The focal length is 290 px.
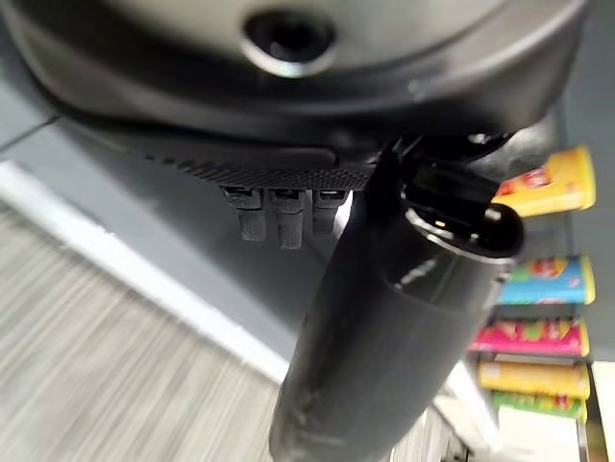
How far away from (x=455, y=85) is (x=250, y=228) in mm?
123

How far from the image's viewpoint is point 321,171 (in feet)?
0.24

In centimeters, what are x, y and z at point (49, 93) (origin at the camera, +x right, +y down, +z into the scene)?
(-5.2, -2.8, 5.5)

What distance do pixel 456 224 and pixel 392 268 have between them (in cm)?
1.8

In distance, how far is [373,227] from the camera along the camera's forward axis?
0.230 feet

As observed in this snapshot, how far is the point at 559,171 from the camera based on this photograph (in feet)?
0.95

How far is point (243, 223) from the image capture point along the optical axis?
0.15 metres

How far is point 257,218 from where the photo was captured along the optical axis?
5.78 inches

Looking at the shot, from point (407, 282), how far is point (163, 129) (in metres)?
0.06

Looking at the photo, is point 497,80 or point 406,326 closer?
point 497,80

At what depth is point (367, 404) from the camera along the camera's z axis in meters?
0.08

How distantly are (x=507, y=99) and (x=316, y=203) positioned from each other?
88 mm

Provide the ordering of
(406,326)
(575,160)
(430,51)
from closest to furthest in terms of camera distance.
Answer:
(430,51), (406,326), (575,160)

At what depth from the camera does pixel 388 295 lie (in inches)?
2.68

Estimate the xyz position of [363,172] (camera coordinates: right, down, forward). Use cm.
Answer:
(1.1, -1.8, 7.7)

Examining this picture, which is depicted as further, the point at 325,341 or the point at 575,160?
the point at 575,160

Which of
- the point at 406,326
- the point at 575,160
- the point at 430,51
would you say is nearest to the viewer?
the point at 430,51

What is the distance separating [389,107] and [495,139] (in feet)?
0.09

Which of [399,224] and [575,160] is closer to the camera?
[399,224]

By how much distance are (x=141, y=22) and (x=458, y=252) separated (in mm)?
68

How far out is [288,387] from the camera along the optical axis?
10.0 centimetres

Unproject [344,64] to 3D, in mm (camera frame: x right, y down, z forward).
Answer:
(4, -30, 50)

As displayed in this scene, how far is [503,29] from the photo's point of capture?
0.04 meters
